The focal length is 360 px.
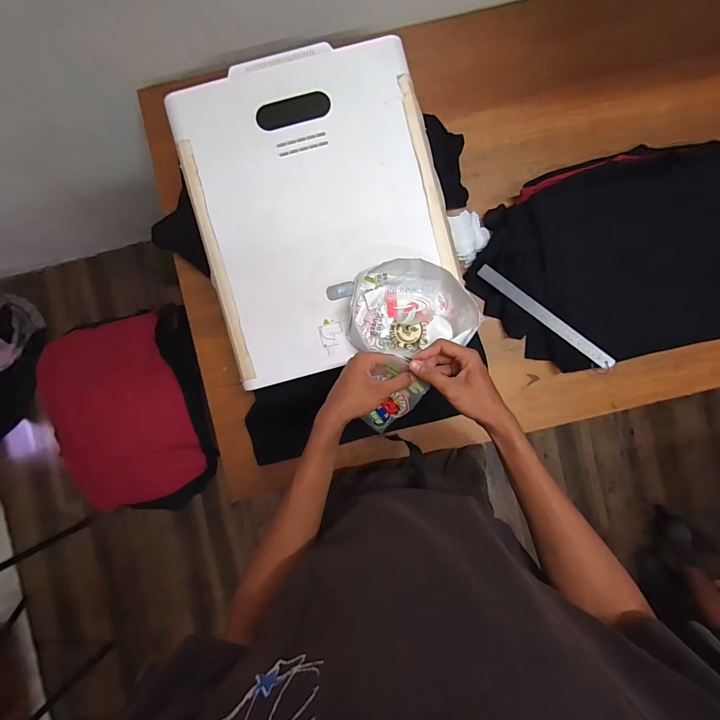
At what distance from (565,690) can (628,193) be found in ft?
2.886

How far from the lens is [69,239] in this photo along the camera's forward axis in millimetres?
1673

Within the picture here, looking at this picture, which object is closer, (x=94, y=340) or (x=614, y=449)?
(x=94, y=340)

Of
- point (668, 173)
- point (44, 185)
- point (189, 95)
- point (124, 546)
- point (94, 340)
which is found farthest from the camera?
point (124, 546)

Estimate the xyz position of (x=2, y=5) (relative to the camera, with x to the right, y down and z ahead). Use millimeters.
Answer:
(-1108, -1098, 1105)

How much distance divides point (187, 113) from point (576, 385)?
891mm

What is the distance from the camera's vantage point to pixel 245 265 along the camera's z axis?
1.942 ft

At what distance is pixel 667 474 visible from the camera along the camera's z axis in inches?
62.16

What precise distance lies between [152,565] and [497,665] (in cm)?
189.1

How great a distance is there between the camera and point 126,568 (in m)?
1.589

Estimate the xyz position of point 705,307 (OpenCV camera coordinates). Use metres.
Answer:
(0.739, -0.112, 0.762)

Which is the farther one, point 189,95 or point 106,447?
point 106,447

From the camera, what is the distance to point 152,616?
1598 millimetres

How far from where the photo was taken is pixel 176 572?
1634 mm

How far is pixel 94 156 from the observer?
1.527 meters

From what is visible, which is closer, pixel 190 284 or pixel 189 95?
pixel 189 95

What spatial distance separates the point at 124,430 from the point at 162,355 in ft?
0.682

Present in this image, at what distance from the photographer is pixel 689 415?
153.6 cm

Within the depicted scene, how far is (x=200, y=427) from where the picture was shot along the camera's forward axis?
37.87 inches

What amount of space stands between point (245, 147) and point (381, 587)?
644 millimetres

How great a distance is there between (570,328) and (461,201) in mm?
345

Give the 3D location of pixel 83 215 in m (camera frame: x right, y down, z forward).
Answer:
(-1.288, -0.673, 1.659)

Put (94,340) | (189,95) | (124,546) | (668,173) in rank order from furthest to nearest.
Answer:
(124,546) > (94,340) > (668,173) > (189,95)
